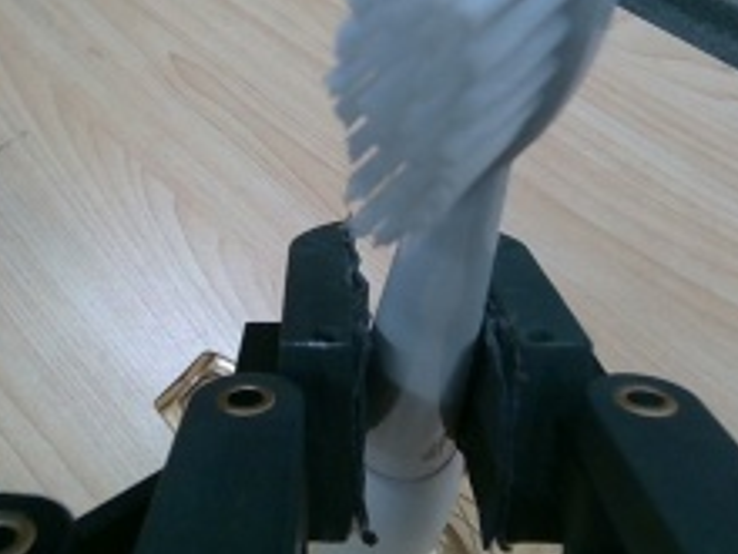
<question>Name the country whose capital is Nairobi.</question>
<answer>Kenya</answer>
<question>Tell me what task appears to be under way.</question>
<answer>Gripping and holding a brush</answer>
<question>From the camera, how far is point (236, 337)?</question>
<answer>27.9 cm</answer>
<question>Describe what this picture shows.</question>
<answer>A black two-fingered gripper holds a white brush by its handle above a light wood-grain surface, with a shiny gold-brown object partly visible below.</answer>
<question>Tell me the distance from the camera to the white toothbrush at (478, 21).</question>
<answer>5.9 cm</answer>
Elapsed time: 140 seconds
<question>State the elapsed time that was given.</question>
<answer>140 seconds</answer>
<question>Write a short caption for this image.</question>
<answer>White brush in a black gripper</answer>
